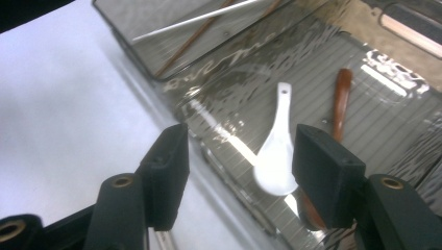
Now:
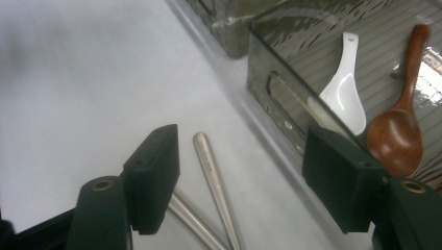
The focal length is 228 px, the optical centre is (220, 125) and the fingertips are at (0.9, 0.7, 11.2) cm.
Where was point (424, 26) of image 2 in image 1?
[347, 69]
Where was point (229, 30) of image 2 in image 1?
[172, 94]
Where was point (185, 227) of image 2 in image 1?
out of view
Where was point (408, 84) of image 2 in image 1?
[336, 128]
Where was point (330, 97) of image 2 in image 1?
[269, 152]
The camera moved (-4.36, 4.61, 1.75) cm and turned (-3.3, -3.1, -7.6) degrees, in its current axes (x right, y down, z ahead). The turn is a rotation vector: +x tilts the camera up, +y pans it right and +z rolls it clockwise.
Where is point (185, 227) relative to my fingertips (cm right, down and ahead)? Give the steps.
In image 1: out of view, so can't triangulate
Estimated depth ≈ 18.0 cm
Right of the camera ≈ -2.8 cm
Down from the camera ≈ 8.2 cm
Offset = (right, down, depth) − fingertips = (-2.8, 8.2, 18.0) − (0.9, 0.7, 11.2) = (-3.7, 7.5, 6.8) cm
Would the fingertips close on that exact spot? no
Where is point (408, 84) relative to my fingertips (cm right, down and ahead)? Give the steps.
In image 1: (336, 128)
Lens distortion: small
Without the rotation = (336, 128) rotated by (3.3, 3.1, 7.6) degrees = (351, 131)
Parallax in x = 351 − 408 = -57 px
Pixels from centre = 351 − 220 = 131 px
Depth = (focal length × move right − pixels from centre × move ahead) ÷ parallax = (228 × (-4.36) − 131 × 1.75) ÷ (-57) = (-994.08 − 229.25) ÷ (-57) = -1223.33 ÷ (-57) = 21.5 cm
Right of the camera ≈ 17.9 cm
Down from the camera ≈ -3.8 cm
Offset = (right, down, depth) − fingertips = (17.9, -3.8, 21.5) − (0.9, 0.7, 11.2) = (17.0, -4.5, 10.3) cm
Would the fingertips close on that exact spot? no
